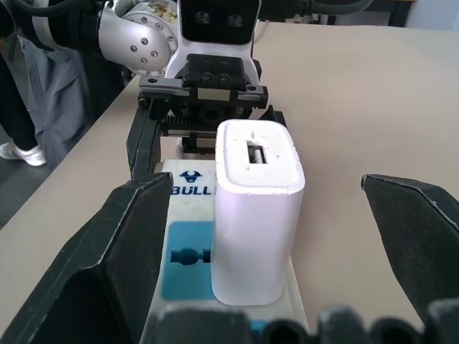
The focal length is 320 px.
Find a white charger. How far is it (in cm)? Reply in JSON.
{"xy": [260, 176], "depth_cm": 8.9}
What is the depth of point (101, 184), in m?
0.207
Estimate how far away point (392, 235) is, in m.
0.086
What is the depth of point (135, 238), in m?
0.071
